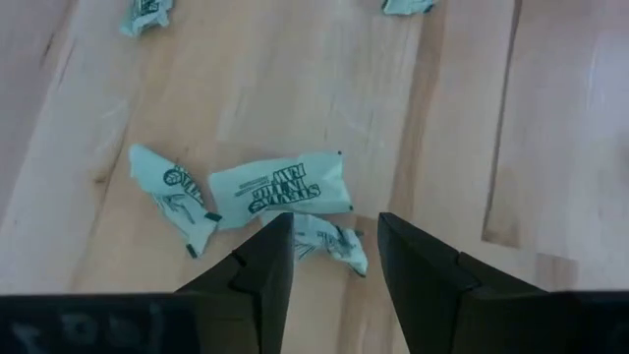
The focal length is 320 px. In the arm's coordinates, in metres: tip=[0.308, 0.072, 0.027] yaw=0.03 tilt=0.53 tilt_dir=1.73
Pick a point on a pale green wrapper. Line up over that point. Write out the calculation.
Pale green wrapper: at (319, 236)
Going straight down, the gripper lands at: (341, 230)
Gap right in the image ≈ -0.009 m
Gap up in the image ≈ -0.003 m
Image right, in the arm's axes = (cos(yaw), sin(yaw)) = (cos(0.03), sin(0.03)) = (1.000, 0.030)
Image up, in the arm's axes = (-sin(yaw), cos(yaw)) = (-0.030, 1.000)
Move = gap right × image right + gap up × image up = -0.009 × (1.000, 0.030) + (-0.003) × (-0.030, 1.000) = (-0.009, -0.003) m
Goal = tip + move = (0.308, 0.072) + (-0.009, -0.003) = (0.299, 0.069) m
Distance to move = √((-0.009)² + (-0.003)²) = 0.009 m
Lined up to begin with (within 0.02 m)? 0.009 < 0.02, so yes
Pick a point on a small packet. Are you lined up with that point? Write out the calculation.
Small packet: at (164, 180)
Going straight down, the gripper lands at: (341, 230)
Gap right in the image ≈ -0.079 m
Gap up in the image ≈ 0.021 m
Image right, in the arm's axes = (cos(yaw), sin(yaw)) = (cos(0.03), sin(0.03)) = (1.000, 0.030)
Image up, in the arm's axes = (-sin(yaw), cos(yaw)) = (-0.030, 1.000)
Move = gap right × image right + gap up × image up = -0.079 × (1.000, 0.030) + 0.021 × (-0.030, 1.000) = (-0.080, 0.019) m
Goal = tip + move = (0.308, 0.072) + (-0.080, 0.019) = (0.228, 0.091) m
Distance to move = √((-0.080)² + 0.019²) = 0.082 m
Lined up (within 0.02 m)? 0.082 ≥ 0.02, so no
